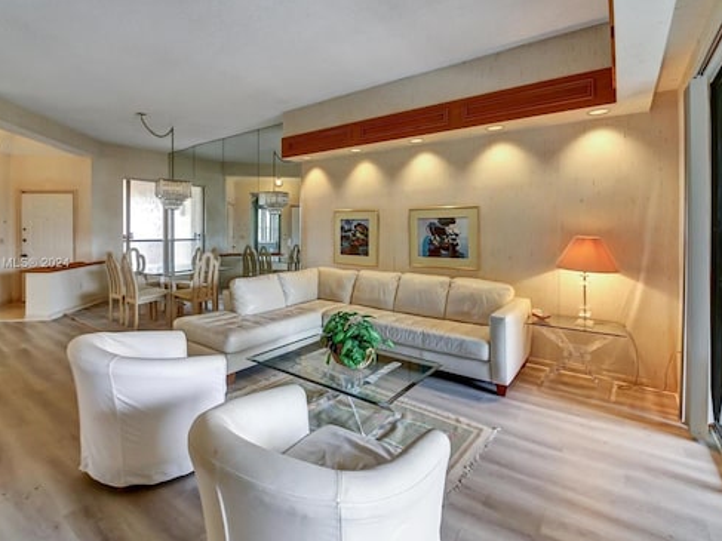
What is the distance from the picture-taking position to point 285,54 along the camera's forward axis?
11.7 ft

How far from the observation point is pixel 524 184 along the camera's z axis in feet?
12.7

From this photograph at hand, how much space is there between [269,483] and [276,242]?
586 centimetres

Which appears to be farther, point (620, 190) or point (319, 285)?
point (319, 285)

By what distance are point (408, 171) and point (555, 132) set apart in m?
1.59

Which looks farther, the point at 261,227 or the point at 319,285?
the point at 261,227

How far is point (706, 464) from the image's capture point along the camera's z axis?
2.29 m

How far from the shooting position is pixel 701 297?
255 cm

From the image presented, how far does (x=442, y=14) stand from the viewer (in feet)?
9.62

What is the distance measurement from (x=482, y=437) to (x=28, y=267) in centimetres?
815

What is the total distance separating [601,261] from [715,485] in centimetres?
163

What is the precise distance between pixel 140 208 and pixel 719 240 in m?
8.60

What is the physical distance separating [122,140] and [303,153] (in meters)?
4.09

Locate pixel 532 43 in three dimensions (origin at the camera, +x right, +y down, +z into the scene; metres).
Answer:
(1.55, -2.05, 3.47)

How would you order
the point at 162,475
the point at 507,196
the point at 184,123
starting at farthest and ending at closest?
the point at 184,123, the point at 507,196, the point at 162,475

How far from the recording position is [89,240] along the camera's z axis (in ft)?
22.8

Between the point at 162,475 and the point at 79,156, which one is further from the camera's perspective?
the point at 79,156

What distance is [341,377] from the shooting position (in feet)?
8.43

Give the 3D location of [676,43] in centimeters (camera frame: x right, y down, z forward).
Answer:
(197, -142, 241)

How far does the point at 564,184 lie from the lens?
3.66 metres

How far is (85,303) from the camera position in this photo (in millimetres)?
6750

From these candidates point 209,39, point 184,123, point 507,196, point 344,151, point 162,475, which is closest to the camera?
point 162,475

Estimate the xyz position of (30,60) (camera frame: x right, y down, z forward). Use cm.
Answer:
(-315, -201, 357)
